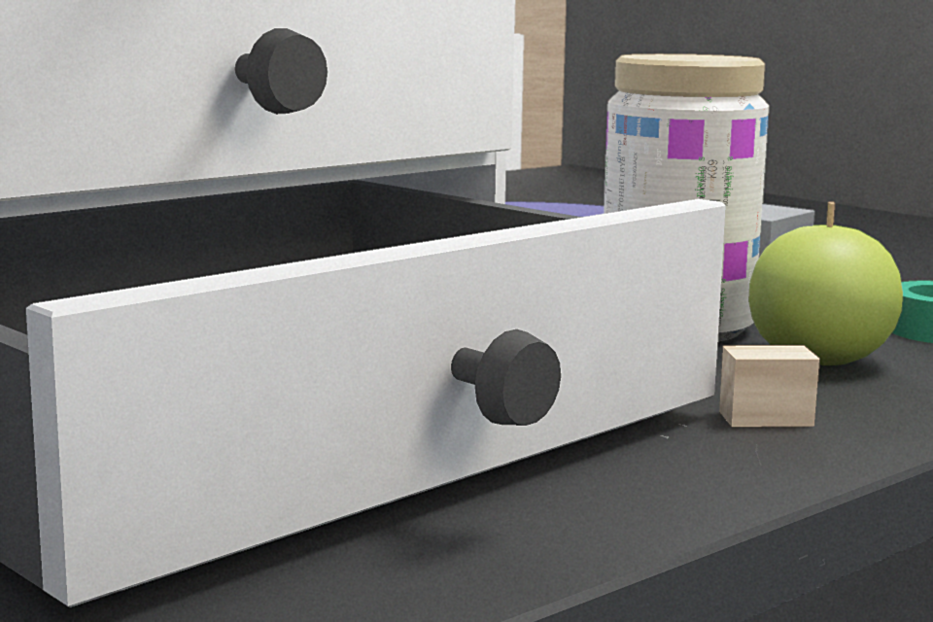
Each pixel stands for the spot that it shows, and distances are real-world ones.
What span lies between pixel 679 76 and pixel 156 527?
327mm

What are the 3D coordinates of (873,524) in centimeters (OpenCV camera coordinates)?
(13.0, 6.8, 43.5)

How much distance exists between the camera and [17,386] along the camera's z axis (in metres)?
0.326

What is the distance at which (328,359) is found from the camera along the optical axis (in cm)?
36.2

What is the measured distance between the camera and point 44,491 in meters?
0.319

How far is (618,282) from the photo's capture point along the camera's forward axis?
1.459ft

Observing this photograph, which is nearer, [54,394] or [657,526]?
[54,394]

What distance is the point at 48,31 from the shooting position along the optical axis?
40.2cm

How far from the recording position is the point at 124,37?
42.0 centimetres

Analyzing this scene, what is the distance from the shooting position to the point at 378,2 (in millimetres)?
488

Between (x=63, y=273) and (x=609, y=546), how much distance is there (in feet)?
0.822

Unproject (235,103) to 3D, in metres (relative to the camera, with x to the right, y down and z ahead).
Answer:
(-0.077, -0.069, 0.453)

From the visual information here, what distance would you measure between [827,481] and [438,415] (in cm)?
13.1

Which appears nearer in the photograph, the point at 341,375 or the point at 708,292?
the point at 341,375

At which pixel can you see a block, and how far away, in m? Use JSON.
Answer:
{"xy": [769, 386], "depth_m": 0.485}

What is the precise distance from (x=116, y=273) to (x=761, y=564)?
277 millimetres

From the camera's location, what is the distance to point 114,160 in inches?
16.73

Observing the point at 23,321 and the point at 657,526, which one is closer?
the point at 657,526
